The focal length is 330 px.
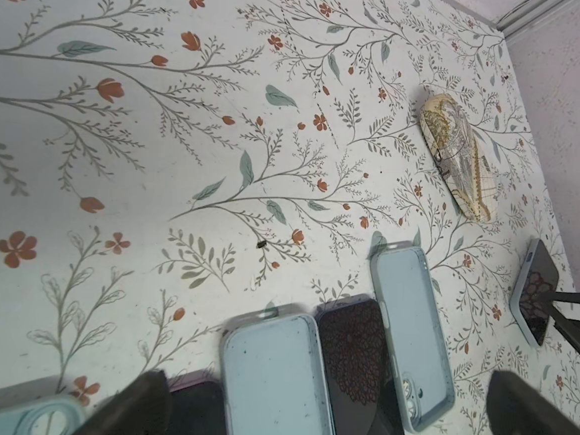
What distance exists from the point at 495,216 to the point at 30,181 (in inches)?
18.57

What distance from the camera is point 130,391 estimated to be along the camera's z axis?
93 mm

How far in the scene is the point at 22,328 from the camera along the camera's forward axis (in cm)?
19.2

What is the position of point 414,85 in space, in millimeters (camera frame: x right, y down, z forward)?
(156, -156, 396)

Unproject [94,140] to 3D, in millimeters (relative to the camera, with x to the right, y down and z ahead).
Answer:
(-119, -45, 223)

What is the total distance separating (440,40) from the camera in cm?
45.3

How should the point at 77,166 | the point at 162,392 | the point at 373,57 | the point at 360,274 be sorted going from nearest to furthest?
the point at 162,392
the point at 77,166
the point at 360,274
the point at 373,57

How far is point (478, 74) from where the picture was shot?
19.17 inches

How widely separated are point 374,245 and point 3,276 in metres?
0.254

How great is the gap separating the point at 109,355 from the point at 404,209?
0.269 meters

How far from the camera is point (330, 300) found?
278 mm

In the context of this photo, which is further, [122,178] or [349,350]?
[349,350]

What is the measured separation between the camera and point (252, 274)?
0.252 m

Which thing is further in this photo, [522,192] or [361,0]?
[522,192]

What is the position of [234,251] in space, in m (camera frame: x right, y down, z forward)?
(-0.038, 0.022, 0.249)

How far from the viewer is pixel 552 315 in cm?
39.1

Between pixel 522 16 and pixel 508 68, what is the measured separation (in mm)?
154

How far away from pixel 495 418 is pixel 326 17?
1.177 feet

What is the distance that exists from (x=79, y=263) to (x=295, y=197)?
14.8cm

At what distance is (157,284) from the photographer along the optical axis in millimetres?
224

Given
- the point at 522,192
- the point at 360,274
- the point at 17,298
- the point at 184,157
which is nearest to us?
the point at 17,298

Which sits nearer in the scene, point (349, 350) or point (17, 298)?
point (17, 298)

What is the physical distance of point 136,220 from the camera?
0.225 metres
